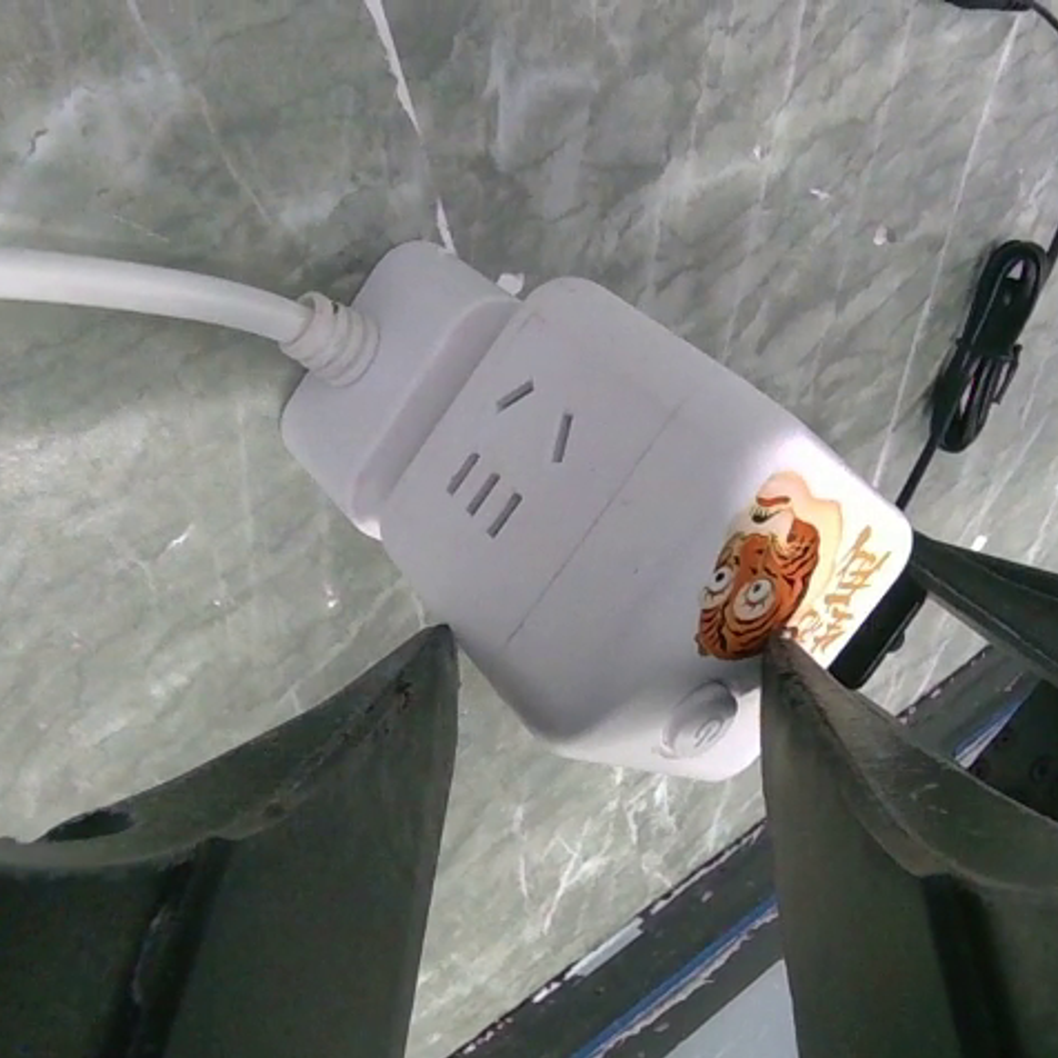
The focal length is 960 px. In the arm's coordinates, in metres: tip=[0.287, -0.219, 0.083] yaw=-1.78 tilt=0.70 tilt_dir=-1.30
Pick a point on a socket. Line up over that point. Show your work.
Socket: pixel (563, 501)
Where the gripper would land: (609, 652)
Offset right in the picture ≈ -0.006 m
Offset up in the picture ≈ 0.028 m
Picture right, in the arm's axes = (cos(yaw), sin(yaw)) = (cos(-1.78), sin(-1.78)) = (-0.208, -0.978)
Picture up, in the arm's axes = (-sin(yaw), cos(yaw)) = (0.978, -0.208)
Move = offset right × picture right + offset up × picture up = -0.006 × (-0.208, -0.978) + 0.028 × (0.978, -0.208) = (0.029, 0.000) m
Target = tip + move = (0.287, -0.219) + (0.029, 0.000) = (0.316, -0.219) m
Length of the move = √(0.029² + 0.000²) = 0.029 m
Lined up before moving (within 0.02 m)? 0.029 ≥ 0.02, so no
